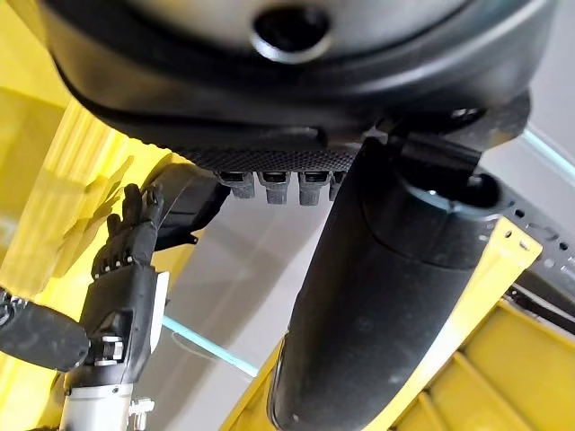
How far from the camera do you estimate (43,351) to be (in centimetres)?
19.6

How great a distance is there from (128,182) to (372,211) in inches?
13.24

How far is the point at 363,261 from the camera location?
63mm

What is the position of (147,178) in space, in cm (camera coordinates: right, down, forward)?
(-19.3, -6.3, 34.0)

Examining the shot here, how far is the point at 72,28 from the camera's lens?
0.141 feet

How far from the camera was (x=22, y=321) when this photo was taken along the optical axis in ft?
0.61

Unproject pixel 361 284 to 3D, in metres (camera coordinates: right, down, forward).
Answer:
(0.015, 0.013, 0.065)

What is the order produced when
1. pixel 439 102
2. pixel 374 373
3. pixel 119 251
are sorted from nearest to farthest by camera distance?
pixel 439 102 → pixel 374 373 → pixel 119 251

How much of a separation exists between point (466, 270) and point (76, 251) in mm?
362

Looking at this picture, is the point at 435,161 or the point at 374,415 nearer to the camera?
the point at 435,161

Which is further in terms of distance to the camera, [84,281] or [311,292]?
[84,281]

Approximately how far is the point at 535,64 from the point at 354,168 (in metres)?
0.04

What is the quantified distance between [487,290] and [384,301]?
284 mm

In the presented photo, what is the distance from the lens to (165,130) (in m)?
0.06

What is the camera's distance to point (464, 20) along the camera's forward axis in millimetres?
40

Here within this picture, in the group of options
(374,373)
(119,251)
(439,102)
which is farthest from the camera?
(119,251)

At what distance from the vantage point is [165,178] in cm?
34.1

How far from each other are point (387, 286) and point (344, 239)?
0.050 feet

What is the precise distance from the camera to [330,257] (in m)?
0.07

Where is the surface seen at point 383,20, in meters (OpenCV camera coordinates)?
(0.012, -0.031, 0.040)

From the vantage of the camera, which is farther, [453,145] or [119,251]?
[119,251]

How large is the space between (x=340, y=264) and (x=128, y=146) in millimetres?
302

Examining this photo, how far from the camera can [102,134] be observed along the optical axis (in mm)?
256
